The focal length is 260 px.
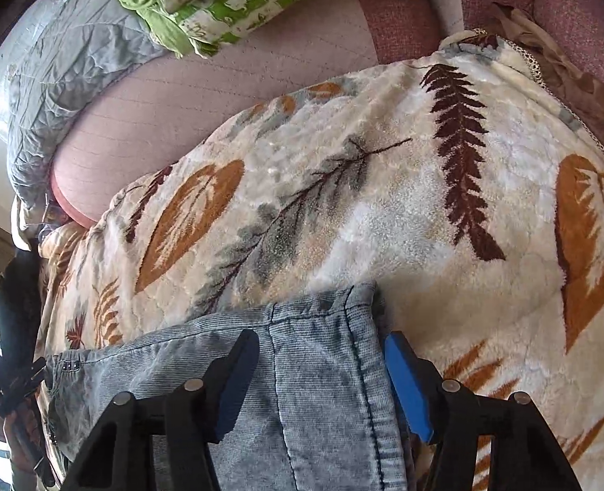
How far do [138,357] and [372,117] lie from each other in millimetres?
287

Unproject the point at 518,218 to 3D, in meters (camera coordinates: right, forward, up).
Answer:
(0.135, 0.120, 0.020)

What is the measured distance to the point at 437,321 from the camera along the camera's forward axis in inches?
4.74

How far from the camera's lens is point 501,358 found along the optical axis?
97mm

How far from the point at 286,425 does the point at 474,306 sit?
4.87 inches

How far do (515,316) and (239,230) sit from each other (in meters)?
0.201

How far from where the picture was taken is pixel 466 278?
122 millimetres

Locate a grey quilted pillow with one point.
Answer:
(62, 74)

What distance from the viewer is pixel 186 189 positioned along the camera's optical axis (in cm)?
27.5

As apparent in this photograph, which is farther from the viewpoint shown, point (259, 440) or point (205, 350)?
point (205, 350)

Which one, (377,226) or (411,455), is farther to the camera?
(377,226)

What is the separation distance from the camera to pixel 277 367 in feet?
0.446

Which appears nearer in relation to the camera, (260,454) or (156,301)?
(260,454)

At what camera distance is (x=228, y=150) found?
0.892ft

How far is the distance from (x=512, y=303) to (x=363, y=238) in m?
0.099

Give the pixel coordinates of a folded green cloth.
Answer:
[214,6]

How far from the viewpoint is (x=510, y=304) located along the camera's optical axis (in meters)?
0.105

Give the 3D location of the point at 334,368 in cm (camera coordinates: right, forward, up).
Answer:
(1.6, 12.1, -6.3)

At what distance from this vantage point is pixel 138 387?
147mm
